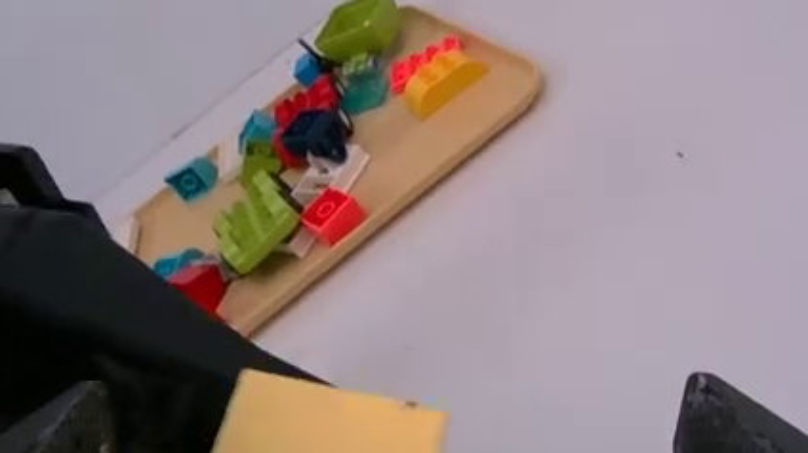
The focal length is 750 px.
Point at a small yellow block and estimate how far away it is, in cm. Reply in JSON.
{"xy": [452, 71], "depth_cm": 55.2}
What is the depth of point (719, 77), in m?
0.43
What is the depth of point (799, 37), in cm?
41.6
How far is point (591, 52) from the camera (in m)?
0.51
